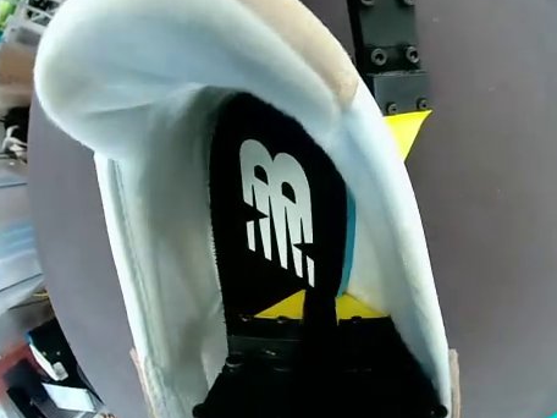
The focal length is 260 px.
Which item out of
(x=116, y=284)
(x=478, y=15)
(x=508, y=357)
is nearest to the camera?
(x=478, y=15)

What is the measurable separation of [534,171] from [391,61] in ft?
0.403

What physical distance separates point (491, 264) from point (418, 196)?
0.219 feet

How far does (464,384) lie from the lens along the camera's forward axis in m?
0.124

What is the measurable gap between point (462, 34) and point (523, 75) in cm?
4.9

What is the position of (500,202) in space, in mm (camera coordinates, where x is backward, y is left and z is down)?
(-105, -123, -2)

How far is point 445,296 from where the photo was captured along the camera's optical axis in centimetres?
12.1

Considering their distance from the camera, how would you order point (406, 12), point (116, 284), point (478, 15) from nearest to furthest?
point (406, 12)
point (478, 15)
point (116, 284)

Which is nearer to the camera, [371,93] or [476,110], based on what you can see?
[371,93]

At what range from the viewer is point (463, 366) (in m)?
0.122

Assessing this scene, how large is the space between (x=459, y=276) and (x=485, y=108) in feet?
0.323

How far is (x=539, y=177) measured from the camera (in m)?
0.094

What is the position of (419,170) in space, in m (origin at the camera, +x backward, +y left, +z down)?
(-0.115, -0.071, -0.019)

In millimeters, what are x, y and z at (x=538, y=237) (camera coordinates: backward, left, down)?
(-99, -160, 22)

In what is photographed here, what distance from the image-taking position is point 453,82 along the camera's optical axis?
102mm

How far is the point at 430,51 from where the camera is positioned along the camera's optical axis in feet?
0.336

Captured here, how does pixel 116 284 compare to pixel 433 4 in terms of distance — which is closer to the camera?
pixel 433 4

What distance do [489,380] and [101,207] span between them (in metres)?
0.342

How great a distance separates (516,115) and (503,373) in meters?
0.199

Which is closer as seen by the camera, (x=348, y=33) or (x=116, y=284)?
(x=348, y=33)

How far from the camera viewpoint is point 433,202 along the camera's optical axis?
0.116 meters

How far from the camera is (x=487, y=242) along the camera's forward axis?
0.360 ft

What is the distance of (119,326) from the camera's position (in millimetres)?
196
